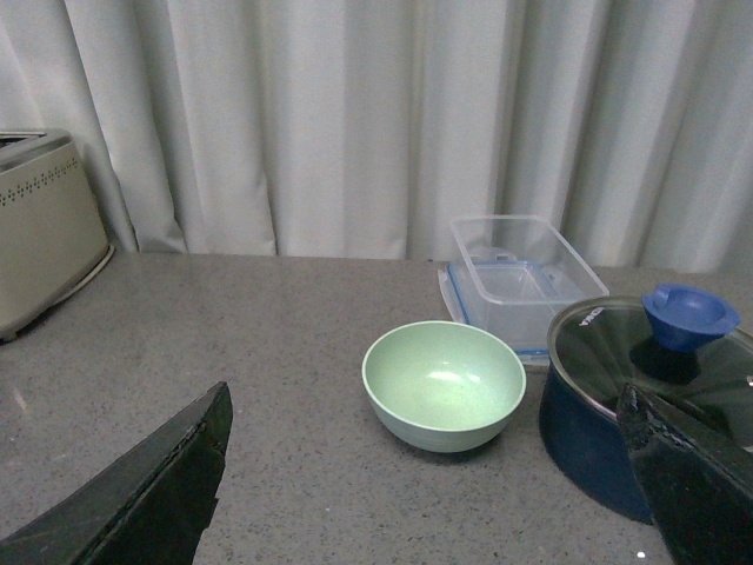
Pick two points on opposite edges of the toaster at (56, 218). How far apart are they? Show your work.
Physical size ≈ 21.8 cm
Endpoints: (56, 130), (56, 301)
Apparent size = 301 - 130 = 171 px
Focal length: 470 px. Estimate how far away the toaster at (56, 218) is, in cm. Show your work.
Distance = focal length * physical size / apparent size = 470 * 21.8 / 171 = 59.9 cm
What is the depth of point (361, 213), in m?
0.66
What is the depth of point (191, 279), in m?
0.66
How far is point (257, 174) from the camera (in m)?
0.64
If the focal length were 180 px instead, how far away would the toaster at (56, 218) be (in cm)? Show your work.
Distance = focal length * physical size / apparent size = 180 * 21.8 / 171 = 22.9 cm
